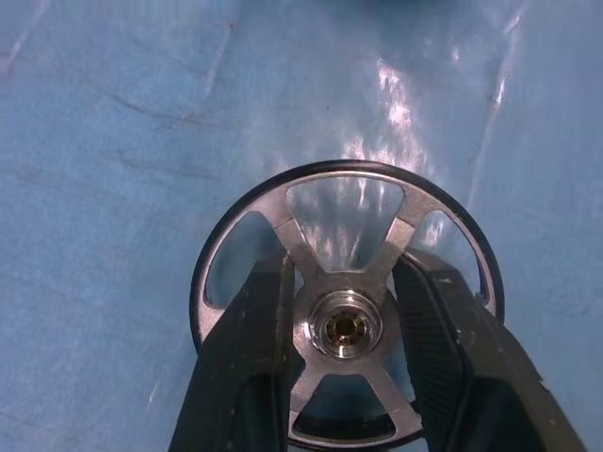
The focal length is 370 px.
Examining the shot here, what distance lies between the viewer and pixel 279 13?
5.52 inches

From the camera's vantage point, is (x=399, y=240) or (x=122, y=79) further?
(x=122, y=79)

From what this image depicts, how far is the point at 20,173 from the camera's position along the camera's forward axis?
13.0cm

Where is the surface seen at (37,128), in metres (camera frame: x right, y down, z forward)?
(-0.097, -0.037, 0.132)

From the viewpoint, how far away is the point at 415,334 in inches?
3.06

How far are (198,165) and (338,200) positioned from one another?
0.051m

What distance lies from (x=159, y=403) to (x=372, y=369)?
73 mm

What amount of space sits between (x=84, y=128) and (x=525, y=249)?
16.4cm

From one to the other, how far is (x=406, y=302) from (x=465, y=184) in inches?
2.70

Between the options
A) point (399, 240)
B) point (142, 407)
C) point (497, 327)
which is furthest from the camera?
point (142, 407)

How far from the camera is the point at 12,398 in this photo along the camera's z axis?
0.389 feet

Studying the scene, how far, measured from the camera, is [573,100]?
0.452ft

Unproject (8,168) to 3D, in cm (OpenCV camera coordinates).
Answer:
(-10.5, -2.2, 13.0)

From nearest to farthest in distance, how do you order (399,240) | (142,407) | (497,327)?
(497,327) < (399,240) < (142,407)

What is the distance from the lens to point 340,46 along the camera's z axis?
139 millimetres

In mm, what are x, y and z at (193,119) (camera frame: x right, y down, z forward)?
(-40, -40, 134)

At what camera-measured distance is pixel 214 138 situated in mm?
133

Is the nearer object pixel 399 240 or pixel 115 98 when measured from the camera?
pixel 399 240

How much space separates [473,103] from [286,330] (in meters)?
0.116

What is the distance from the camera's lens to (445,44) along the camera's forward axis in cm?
13.9

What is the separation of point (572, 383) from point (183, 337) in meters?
0.133

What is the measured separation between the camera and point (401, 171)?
8.8 centimetres
